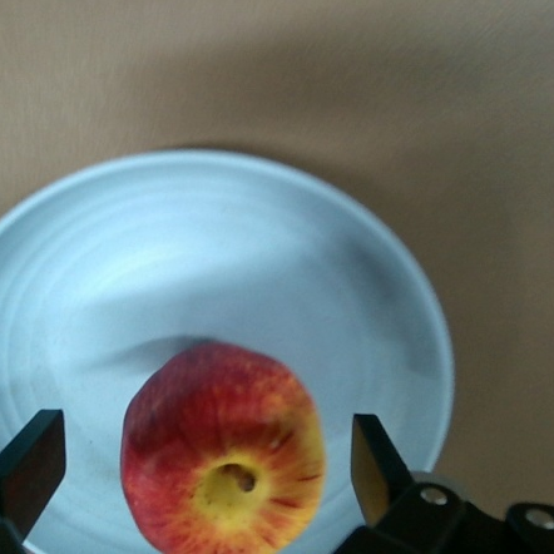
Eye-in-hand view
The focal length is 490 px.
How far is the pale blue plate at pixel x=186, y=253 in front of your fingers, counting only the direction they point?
1.2 in
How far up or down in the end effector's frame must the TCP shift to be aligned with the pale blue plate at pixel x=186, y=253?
2.4 in up
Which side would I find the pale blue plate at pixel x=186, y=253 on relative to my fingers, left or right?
left
